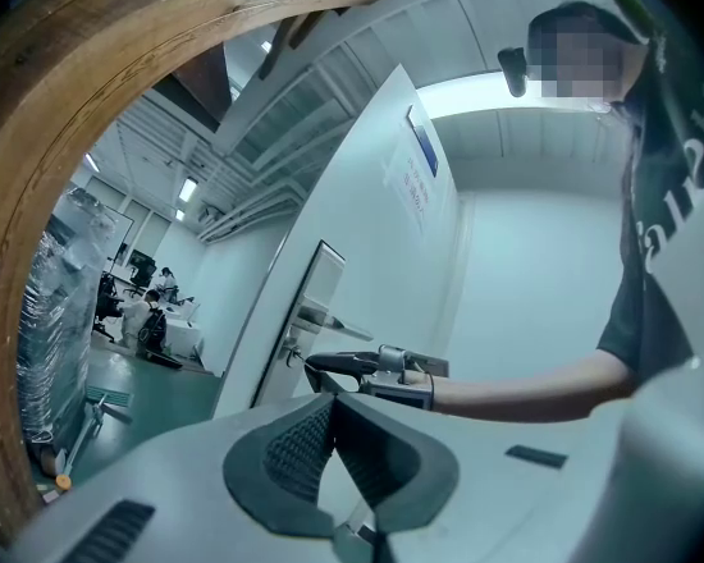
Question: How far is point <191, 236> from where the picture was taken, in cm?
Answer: About 386.7 cm.

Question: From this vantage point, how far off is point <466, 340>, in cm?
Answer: Somewhere near 86.3 cm.

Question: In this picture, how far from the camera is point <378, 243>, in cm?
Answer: I'd say 47.7 cm.

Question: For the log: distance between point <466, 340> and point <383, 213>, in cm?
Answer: Straight line: 76.6 cm.

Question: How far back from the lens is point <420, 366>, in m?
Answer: Looks like 0.235 m.

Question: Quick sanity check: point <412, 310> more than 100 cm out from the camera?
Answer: no

